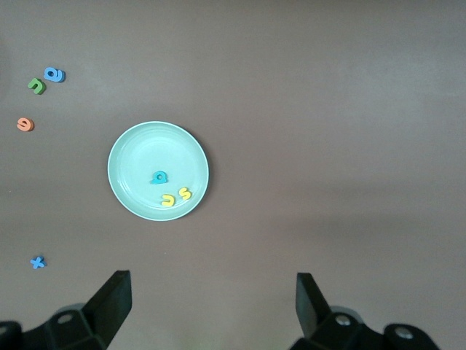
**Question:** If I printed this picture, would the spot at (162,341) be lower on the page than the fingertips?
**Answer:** Yes.

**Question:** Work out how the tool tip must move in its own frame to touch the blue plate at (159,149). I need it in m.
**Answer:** It's 0.137 m to the left, 0.067 m up and 0.411 m forward.

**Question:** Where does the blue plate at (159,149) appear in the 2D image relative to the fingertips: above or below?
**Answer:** In the 2D image, the blue plate at (159,149) is above the fingertips.

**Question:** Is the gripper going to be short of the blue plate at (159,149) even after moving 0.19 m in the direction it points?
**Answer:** Yes

